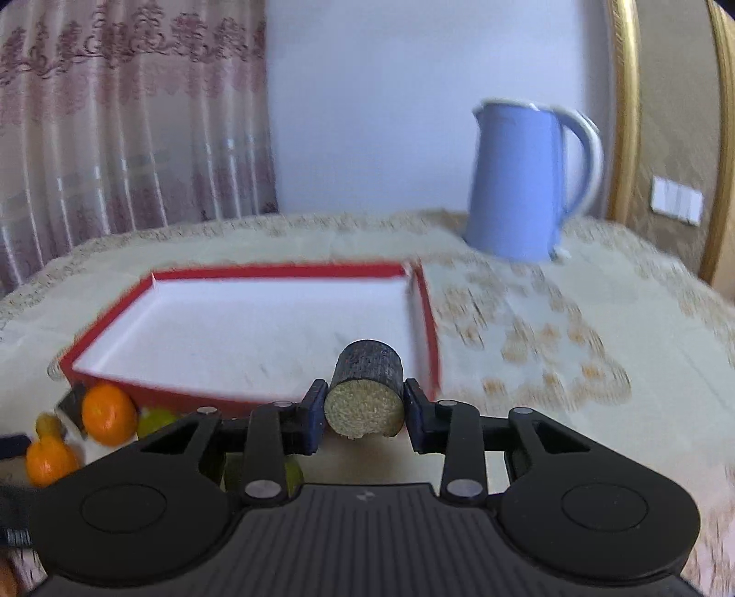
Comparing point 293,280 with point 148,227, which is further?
point 148,227

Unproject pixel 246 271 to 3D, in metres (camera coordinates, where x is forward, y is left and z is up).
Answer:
(0.359, 0.129, 0.037)

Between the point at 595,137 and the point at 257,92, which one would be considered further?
the point at 257,92

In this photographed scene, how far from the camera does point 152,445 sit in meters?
0.068

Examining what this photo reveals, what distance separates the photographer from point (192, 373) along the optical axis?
0.256 metres

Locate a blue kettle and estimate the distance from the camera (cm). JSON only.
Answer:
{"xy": [524, 179], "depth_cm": 40.7}

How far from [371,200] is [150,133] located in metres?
0.791

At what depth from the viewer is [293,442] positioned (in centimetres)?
8.9

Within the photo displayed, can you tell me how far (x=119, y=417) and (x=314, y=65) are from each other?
1.255 m

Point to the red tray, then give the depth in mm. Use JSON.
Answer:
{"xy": [285, 271], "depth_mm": 357}

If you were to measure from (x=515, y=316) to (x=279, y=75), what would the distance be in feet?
4.141

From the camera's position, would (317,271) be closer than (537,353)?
No

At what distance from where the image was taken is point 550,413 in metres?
0.213

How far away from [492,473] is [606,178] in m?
0.906

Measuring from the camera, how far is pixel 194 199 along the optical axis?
1.029 metres

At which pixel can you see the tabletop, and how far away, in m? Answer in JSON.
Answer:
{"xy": [573, 321], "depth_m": 0.312}

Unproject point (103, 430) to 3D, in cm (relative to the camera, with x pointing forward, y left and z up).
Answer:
(17.0, 17.6, -8.4)

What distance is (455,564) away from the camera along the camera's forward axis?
0.124 ft

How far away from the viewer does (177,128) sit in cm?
88.2

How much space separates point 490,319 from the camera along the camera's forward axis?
32.3 cm
